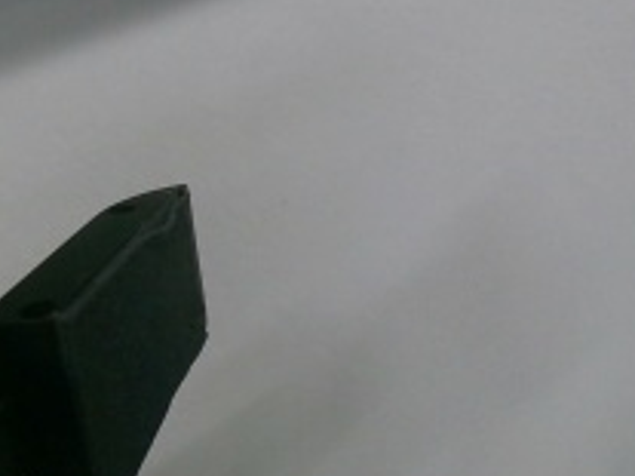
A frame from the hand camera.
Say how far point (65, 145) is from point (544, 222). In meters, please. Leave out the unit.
0.123
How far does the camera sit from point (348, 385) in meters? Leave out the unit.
0.147
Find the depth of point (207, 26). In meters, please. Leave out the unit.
0.195
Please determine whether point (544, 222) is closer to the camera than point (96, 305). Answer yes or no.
No
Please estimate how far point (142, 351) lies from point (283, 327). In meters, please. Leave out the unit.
0.067
